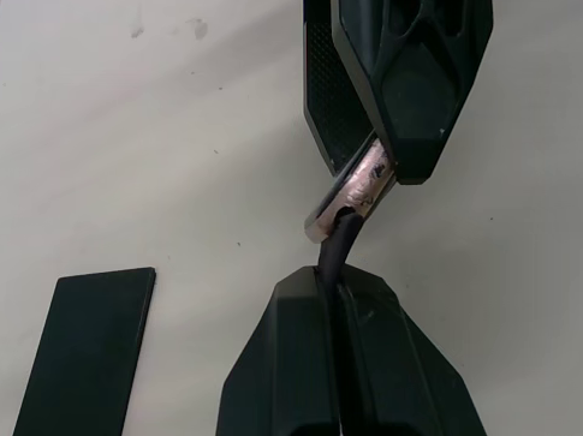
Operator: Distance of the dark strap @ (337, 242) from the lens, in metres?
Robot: about 0.089 metres
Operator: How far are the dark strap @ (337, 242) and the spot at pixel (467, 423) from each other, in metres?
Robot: about 0.039 metres
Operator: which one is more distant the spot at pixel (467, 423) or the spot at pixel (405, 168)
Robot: the spot at pixel (405, 168)
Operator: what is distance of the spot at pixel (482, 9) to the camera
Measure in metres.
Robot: about 0.084 metres
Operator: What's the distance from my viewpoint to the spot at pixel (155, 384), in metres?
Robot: about 0.187 metres
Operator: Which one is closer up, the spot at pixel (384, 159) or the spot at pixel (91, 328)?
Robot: the spot at pixel (384, 159)
